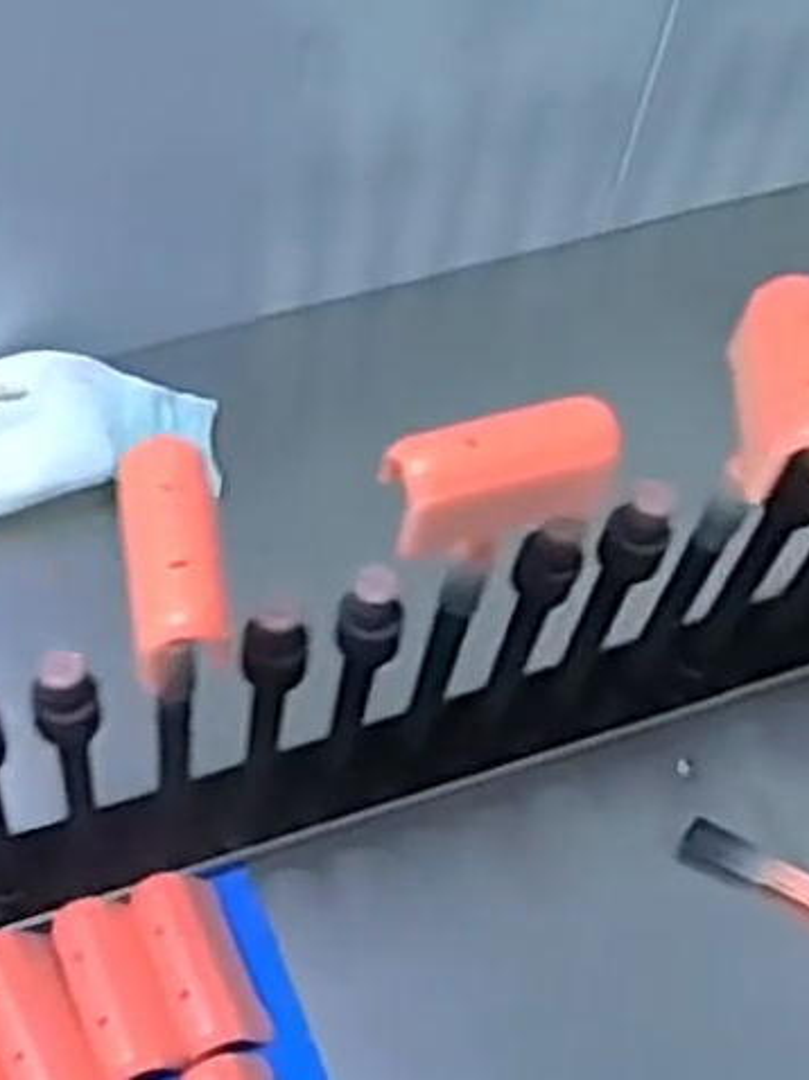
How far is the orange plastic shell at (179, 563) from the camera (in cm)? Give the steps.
Edge pixels: (133, 446), (160, 690)
Actual size ≈ 7.7 cm
Size in the image = sqrt((160 - 133)^2 + (690 - 446)^2) = 245 px
Focal length ≈ 1500 px
Depth = focal length * actual size / size in the image = 1500 * 7.7 / 245 = 47.1 cm
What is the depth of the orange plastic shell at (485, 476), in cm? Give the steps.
Edge pixels: (379, 478), (617, 418)
Actual size ≈ 8.3 cm
Size in the image = sqrt((617 - 379)^2 + (478 - 418)^2) = 245 px
Depth = focal length * actual size / size in the image = 1500 * 8.3 / 245 = 50.8 cm
